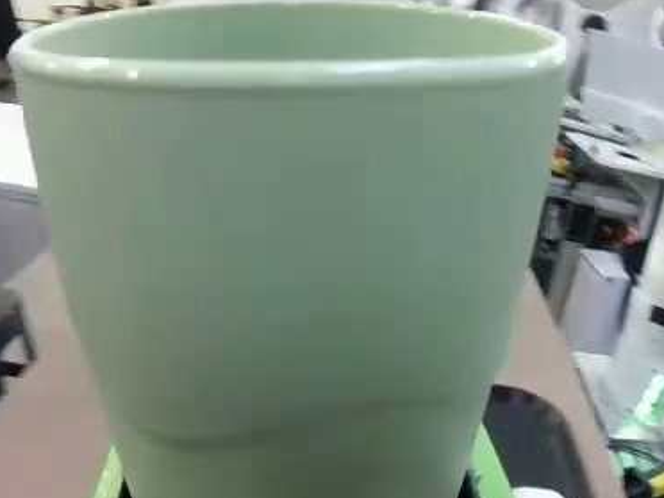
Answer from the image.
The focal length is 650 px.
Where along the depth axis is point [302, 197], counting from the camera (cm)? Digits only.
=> 5.8
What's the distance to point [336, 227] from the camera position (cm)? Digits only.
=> 6.0
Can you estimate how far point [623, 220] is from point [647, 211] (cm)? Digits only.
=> 30.5
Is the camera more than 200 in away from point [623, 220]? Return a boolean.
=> False
